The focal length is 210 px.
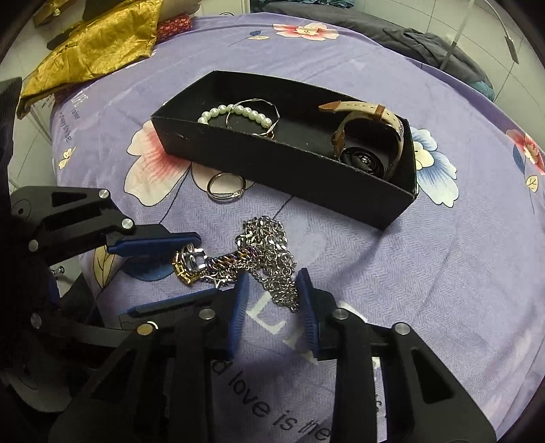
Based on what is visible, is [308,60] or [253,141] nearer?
[253,141]

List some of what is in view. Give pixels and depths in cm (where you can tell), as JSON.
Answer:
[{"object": "black box", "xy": [299, 164], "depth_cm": 12.1}, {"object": "gold cloth", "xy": [92, 44]}, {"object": "pearl bracelet", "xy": [235, 111]}, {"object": "tan-strapped watch", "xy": [367, 136], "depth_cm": 17.3}, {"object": "thin bangle", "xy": [252, 102]}, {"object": "silver chain necklace", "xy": [269, 252]}]

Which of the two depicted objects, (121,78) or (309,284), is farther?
(121,78)

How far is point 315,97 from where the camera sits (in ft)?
0.536

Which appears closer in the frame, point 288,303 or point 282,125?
point 288,303

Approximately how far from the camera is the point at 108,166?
6.69 inches

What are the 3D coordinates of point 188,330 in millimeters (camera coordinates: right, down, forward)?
(-31, 41, 66)

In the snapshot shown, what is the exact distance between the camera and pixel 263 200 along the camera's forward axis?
5.87 inches

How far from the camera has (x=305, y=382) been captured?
3.56 inches

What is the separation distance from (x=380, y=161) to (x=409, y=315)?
4.97 inches

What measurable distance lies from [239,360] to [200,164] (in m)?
0.149

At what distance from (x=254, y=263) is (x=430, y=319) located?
12.7 centimetres

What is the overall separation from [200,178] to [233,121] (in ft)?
0.241

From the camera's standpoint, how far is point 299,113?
18.4 centimetres

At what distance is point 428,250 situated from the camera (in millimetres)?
122

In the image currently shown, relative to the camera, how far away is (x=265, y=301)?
0.119 metres

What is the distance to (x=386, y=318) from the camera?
104mm

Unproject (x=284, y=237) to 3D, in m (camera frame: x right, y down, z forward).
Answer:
(0.009, 0.011, 0.137)
